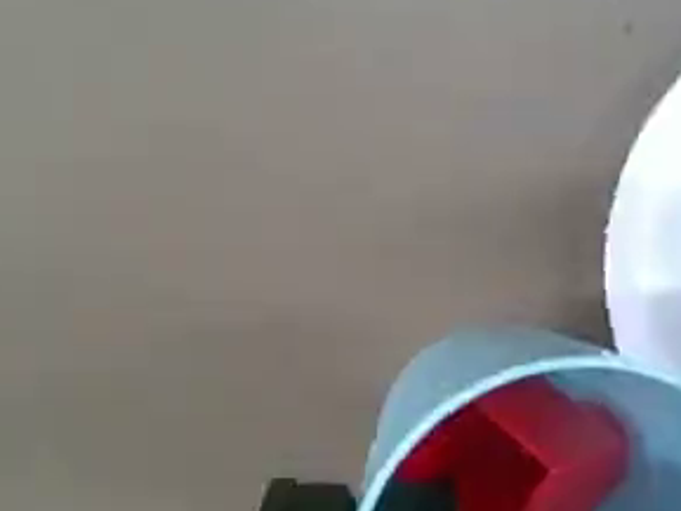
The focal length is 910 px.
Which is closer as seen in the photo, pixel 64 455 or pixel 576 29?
pixel 576 29

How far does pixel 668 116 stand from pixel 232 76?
15.7 cm

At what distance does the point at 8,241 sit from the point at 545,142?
9.02 inches

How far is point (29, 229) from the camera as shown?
389 millimetres

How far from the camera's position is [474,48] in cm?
30.5

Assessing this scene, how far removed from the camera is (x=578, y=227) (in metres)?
0.308

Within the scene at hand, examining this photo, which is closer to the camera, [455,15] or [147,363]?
[455,15]

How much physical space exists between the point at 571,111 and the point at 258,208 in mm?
123

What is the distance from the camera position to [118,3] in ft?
1.142

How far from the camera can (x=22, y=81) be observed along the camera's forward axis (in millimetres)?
372

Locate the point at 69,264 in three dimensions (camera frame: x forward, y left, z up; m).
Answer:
(0.387, 0.111, -0.004)

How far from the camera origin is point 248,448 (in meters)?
0.379

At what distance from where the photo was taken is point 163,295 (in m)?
0.374

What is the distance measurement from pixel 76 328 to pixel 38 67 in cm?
10.8

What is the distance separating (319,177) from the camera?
0.337 meters

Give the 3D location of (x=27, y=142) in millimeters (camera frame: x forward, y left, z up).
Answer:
(379, 125, 46)

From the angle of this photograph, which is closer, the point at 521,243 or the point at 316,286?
the point at 521,243

